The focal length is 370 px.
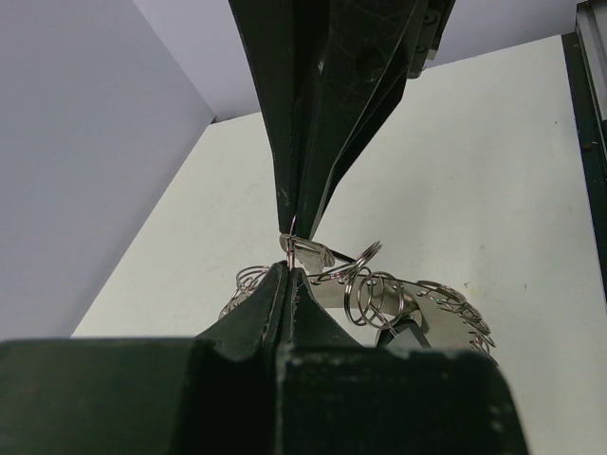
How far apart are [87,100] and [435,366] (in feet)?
2.560

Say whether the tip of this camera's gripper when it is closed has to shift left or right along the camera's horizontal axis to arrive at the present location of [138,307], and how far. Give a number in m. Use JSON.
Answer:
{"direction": "left", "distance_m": 0.246}

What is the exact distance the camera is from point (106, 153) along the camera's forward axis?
0.688 metres

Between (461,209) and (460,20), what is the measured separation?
0.374 meters

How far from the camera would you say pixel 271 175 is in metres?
0.636

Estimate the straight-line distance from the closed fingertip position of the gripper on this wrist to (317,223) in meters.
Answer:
0.025

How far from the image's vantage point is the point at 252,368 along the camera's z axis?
0.153 feet

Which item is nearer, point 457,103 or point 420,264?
point 420,264

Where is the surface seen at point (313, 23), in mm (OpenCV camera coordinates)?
(4, -61, 109)

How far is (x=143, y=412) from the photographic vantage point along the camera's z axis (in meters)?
0.030

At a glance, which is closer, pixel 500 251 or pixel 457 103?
pixel 500 251

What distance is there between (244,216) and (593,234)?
0.444m

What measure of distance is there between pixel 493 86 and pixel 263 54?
52.8cm

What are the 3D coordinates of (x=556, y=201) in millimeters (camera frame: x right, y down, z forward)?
(260, -31, 377)

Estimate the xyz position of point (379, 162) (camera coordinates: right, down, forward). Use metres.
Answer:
(0.112, -0.099, 0.534)

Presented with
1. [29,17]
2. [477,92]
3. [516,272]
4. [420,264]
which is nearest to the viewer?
[516,272]

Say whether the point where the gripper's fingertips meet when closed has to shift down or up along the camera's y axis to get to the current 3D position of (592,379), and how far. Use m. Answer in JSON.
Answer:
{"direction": "down", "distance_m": 0.094}

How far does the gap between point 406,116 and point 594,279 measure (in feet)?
1.145

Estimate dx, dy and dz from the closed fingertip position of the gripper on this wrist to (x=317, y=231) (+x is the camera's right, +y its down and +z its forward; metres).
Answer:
(0.026, -0.017, 0.352)

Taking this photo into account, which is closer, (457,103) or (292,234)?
(292,234)

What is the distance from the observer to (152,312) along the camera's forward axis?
551mm

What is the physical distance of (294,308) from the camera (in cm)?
9.8

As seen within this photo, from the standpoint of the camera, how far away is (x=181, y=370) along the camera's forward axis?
33 millimetres

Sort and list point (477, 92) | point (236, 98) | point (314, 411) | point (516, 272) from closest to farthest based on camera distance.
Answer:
point (314, 411)
point (516, 272)
point (477, 92)
point (236, 98)

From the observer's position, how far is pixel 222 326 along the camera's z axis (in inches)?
3.37

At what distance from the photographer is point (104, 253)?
2.226ft

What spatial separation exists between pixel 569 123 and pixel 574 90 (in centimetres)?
6.2
